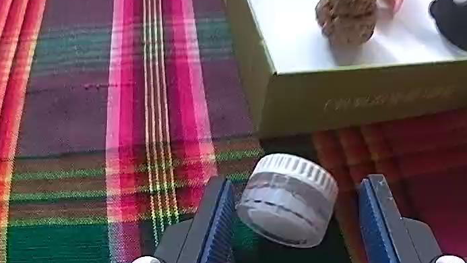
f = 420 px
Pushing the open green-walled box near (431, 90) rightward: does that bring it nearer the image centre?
no
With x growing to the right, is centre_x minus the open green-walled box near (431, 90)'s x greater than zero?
no
